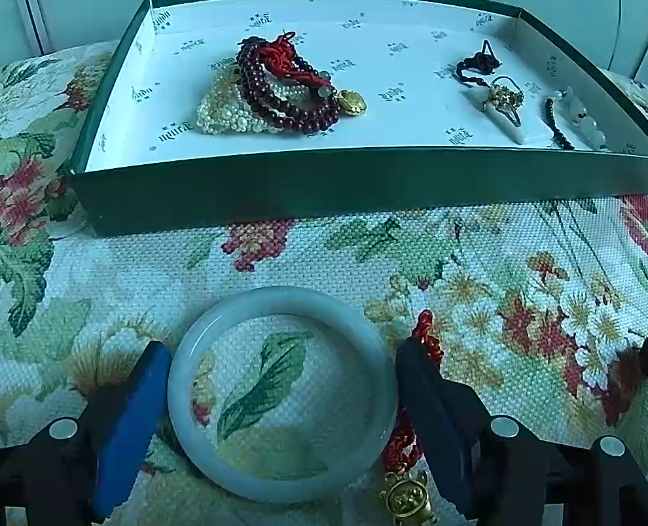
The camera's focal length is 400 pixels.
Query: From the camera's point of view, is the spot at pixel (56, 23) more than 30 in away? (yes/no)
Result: No
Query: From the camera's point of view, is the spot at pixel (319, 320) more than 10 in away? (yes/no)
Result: No
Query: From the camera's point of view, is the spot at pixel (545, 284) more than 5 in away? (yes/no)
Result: Yes
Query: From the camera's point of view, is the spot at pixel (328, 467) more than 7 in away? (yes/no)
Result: No
